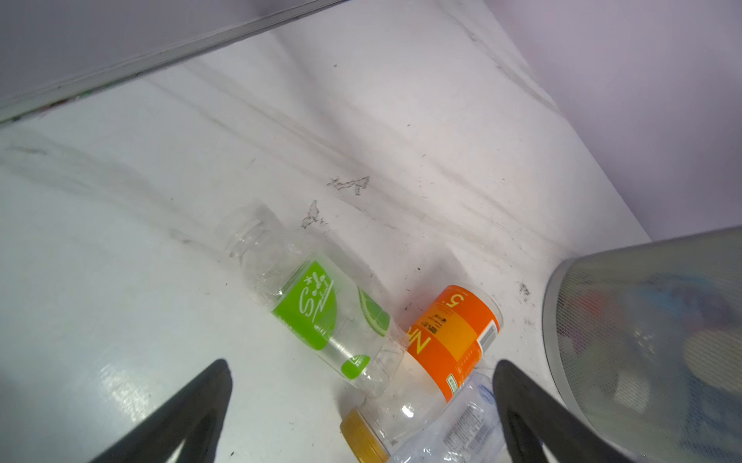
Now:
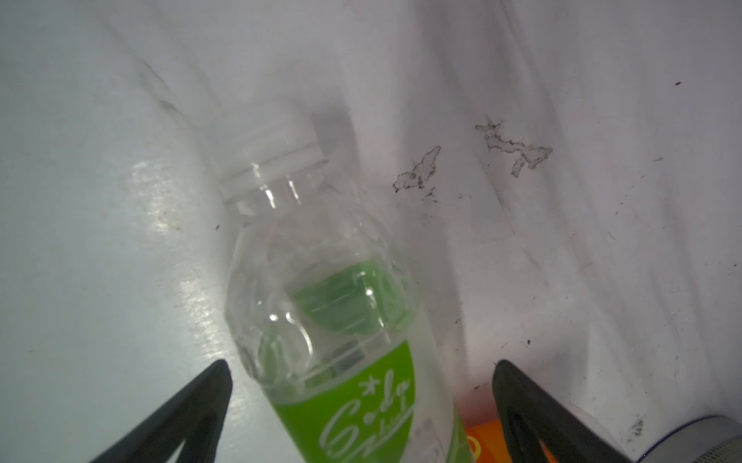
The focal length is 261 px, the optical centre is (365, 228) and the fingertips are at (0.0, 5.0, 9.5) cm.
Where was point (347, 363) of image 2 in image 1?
[296, 276]
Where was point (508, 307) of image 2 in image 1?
[395, 255]
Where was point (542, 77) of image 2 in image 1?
[345, 152]
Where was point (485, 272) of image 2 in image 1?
[371, 244]
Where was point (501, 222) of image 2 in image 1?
[364, 217]
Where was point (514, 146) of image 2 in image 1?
[350, 183]
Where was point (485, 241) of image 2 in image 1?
[362, 230]
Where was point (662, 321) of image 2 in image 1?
[487, 224]
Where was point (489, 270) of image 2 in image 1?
[372, 242]
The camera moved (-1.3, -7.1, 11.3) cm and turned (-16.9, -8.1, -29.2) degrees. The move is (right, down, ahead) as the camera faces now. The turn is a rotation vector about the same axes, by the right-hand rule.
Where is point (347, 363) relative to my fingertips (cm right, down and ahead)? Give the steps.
In image 1: (296, 276)
Lens distortion: small
With the camera's turn undone = (296, 276) rotated by (16.9, 8.1, 29.2) degrees = (338, 171)
Disparity in y = 171 - 363 = -192 px
Pixels from centre = 171 - 228 = -57 px
Depth = (focal length · move down - pixels from centre · move ahead) / disparity = (261 · (-7.1) - (-57) · 11.3) / (-192) = (-1853.1 - (-644.1)) / (-192) = -1209 / (-192) = 6.3 cm
Right of the camera ≈ -0.4 cm
Down from the camera ≈ 3.1 cm
From the fingertips = (right, down, depth) - fingertips = (-0.4, 3.1, 6.3) - (0.0, 5.0, 9.5) = (-0.4, -1.9, -3.2) cm
Would closing now pinch that exact spot? no
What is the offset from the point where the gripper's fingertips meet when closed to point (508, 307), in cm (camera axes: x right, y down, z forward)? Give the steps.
In image 1: (395, 255)
Lens distortion: small
With the camera's turn undone = (395, 255) rotated by (16.9, 8.1, 29.2) degrees = (434, 201)
Disparity in y = 201 - 307 = -106 px
Pixels from centre = 201 - 228 = -27 px
Depth = (focal length · move down - pixels from centre · move ahead) / disparity = (261 · (-7.1) - (-27) · 11.3) / (-106) = (-1853.1 - (-305.1)) / (-106) = -1548 / (-106) = 14.6 cm
Right of the camera ≈ 8.1 cm
Down from the camera ≈ 4.2 cm
From the fingertips = (right, down, depth) - fingertips = (8.1, 4.2, 14.6) - (0.0, 5.0, 9.5) = (8.1, -0.8, 5.1) cm
Would closing now pinch that exact spot? no
